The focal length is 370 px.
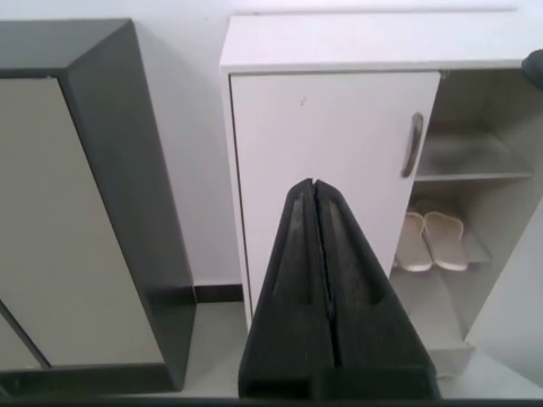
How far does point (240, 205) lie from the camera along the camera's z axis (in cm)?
49.4

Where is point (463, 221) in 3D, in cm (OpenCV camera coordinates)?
(39.4, 3.6, 74.0)

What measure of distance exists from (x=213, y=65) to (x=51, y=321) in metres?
0.519

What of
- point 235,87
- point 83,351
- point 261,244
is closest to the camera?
point 235,87

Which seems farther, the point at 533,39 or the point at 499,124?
the point at 499,124

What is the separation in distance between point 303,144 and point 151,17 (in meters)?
0.353

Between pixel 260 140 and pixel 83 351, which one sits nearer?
pixel 260 140

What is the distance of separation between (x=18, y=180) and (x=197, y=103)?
31.7 cm

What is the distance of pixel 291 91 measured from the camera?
1.319 ft

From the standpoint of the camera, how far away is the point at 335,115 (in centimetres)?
42.0

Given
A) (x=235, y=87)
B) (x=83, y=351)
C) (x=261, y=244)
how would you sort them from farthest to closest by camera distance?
(x=83, y=351), (x=261, y=244), (x=235, y=87)

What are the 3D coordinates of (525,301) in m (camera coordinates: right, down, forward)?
(0.434, 0.167, 0.607)

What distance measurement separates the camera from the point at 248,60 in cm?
39.3

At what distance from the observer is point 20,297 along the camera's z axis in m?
0.598

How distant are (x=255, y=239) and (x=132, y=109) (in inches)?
11.04

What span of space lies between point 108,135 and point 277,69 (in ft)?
0.817

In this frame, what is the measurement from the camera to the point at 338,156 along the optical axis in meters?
0.452

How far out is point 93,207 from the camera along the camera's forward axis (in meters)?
0.495

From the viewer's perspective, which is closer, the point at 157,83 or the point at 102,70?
the point at 102,70

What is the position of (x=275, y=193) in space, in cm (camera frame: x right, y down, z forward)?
(0.6, -1.2, 48.3)

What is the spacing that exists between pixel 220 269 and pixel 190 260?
0.077 m

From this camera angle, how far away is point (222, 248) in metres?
0.890

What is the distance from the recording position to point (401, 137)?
0.438 metres
